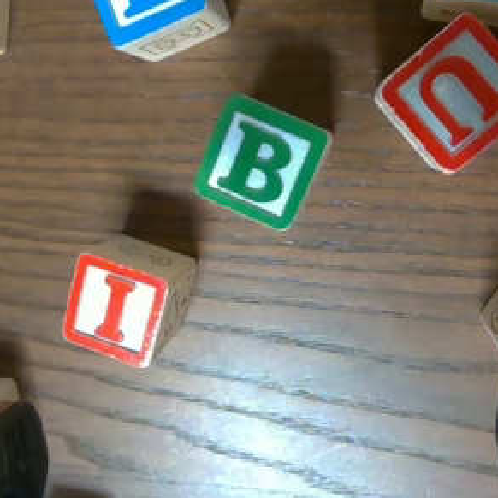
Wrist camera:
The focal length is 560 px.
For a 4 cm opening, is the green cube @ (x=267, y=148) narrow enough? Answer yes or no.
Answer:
yes
